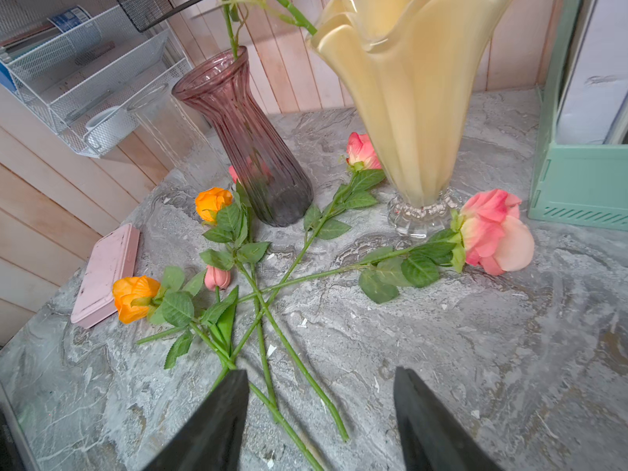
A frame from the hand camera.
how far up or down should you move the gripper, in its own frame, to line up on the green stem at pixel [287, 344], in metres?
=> 0.146 metres down
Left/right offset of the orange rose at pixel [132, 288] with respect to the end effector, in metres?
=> 0.280 metres left
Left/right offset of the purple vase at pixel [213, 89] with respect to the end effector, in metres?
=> 0.119 metres left
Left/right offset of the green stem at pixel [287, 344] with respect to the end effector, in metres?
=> 0.042 metres left
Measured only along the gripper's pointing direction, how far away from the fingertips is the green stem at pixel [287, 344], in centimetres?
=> 14.6 centimetres
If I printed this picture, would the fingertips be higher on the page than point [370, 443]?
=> yes
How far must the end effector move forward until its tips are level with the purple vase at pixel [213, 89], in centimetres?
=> 25.3 centimetres
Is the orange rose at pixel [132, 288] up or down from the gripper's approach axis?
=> down
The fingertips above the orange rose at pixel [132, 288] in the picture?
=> no
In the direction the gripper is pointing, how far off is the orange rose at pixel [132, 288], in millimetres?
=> 245 millimetres
